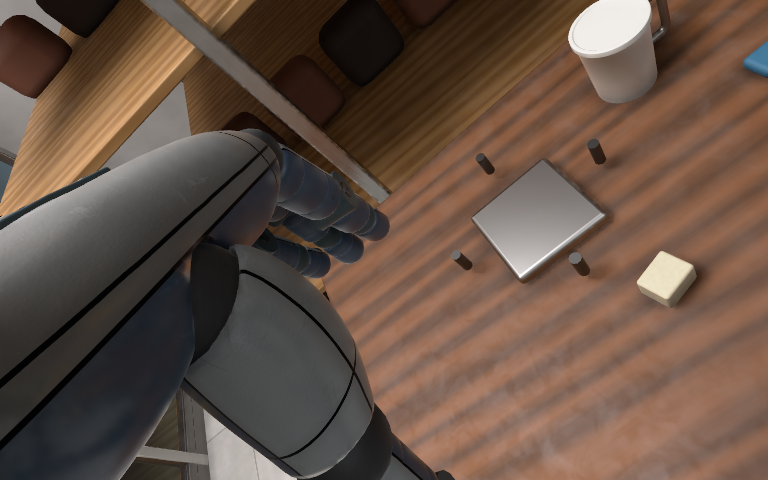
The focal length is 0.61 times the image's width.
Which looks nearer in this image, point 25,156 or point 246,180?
point 246,180

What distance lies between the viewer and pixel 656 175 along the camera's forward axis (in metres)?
0.638

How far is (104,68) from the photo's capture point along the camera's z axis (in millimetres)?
1041

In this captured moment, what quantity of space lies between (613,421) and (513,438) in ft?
0.396

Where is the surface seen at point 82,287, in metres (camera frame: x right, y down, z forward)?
(-0.038, 0.006, 0.060)

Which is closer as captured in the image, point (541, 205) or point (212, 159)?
point (212, 159)

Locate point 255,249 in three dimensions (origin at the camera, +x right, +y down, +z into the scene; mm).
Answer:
(-24, 2, 89)

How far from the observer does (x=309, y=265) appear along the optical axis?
8.07 inches

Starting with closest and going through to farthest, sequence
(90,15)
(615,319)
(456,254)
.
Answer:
(615,319), (456,254), (90,15)

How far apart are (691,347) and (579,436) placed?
0.526 ft

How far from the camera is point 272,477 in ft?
5.946

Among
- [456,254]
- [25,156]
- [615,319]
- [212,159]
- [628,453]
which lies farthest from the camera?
[25,156]

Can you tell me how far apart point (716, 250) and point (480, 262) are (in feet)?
0.990

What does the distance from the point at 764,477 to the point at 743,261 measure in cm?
22.3

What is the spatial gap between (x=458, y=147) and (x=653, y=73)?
1.062 feet

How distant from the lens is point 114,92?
0.893m

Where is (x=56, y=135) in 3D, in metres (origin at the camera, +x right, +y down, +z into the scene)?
(-0.704, -0.225, 1.022)

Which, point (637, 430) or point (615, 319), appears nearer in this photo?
point (637, 430)

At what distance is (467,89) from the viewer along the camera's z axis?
1.203m

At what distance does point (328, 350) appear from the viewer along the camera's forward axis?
8.8 cm

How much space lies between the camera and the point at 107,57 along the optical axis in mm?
1075

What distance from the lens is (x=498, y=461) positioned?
594 millimetres

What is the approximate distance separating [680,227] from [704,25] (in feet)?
1.088
